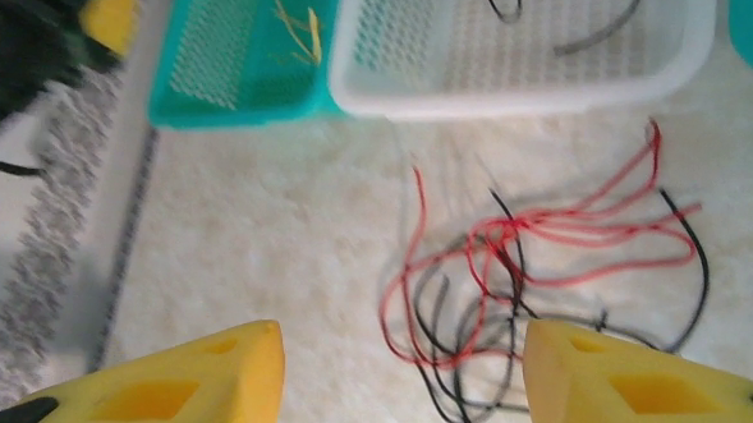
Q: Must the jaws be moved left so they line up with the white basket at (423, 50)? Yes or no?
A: No
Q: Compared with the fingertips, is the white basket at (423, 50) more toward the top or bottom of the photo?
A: Top
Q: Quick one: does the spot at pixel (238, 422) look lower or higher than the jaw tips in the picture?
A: Lower
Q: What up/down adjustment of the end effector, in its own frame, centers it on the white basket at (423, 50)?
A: Down by 4.3 cm
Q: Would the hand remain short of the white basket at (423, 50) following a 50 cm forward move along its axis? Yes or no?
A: No
